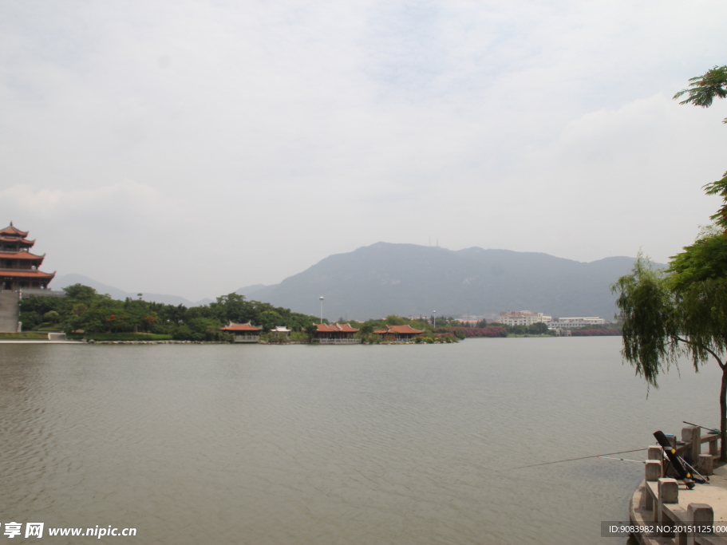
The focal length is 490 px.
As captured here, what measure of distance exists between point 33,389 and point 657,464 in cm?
2673

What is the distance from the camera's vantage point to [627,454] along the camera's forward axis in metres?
13.3

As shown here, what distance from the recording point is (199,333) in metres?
71.8

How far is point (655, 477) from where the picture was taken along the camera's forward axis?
7.80 m

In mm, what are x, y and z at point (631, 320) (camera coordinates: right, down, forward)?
(6493, 1155, 11709)

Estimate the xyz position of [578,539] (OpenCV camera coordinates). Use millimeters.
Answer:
(3675, 4555, 8302)

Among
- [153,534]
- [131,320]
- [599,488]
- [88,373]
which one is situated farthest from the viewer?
[131,320]

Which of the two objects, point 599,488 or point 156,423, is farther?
point 156,423

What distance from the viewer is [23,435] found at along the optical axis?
50.5 feet

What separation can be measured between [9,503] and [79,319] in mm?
60200

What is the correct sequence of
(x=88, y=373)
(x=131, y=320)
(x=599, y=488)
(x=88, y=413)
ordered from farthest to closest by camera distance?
(x=131, y=320), (x=88, y=373), (x=88, y=413), (x=599, y=488)

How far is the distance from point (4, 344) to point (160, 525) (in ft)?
185

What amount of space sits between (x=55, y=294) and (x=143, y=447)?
216 feet

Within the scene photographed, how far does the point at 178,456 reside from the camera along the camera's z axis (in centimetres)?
1344

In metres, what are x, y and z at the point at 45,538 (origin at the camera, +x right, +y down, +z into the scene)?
(-5.53, 4.62, 8.70)

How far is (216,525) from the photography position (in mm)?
9063

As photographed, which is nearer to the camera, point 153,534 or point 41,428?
point 153,534

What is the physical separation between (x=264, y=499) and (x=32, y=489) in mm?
5090

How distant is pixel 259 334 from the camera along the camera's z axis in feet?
258

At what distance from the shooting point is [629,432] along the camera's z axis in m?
15.9

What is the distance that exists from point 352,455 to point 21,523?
24.3ft

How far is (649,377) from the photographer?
1168 centimetres

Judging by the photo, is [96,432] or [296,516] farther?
[96,432]
